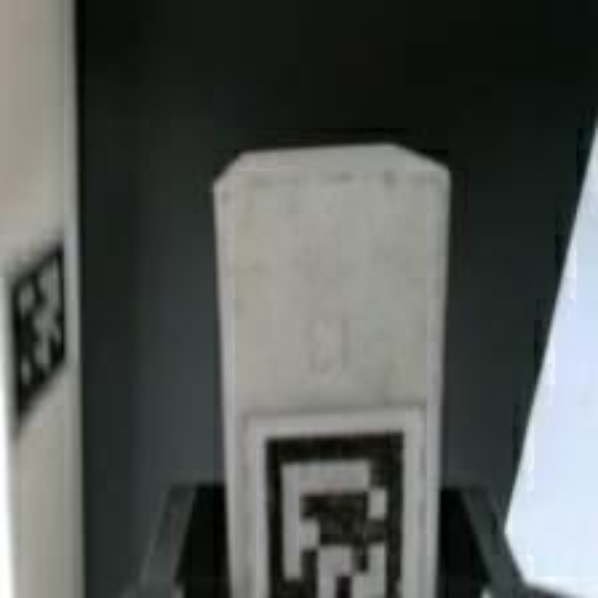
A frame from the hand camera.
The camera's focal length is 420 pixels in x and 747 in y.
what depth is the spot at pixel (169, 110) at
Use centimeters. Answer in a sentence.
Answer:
From where the picture was taken, the spot at pixel (169, 110) is about 11.3 cm away.
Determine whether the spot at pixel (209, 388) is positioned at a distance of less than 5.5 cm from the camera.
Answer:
no
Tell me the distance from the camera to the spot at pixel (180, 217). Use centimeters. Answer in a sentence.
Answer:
The distance from the camera to the spot at pixel (180, 217) is 11.8 cm.
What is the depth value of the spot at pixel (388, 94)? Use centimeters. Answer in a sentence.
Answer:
From the look of it, the spot at pixel (388, 94) is 10.8 cm from the camera.
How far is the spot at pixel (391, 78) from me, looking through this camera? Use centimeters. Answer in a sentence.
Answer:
The distance between the lens and the spot at pixel (391, 78) is 10.8 cm.
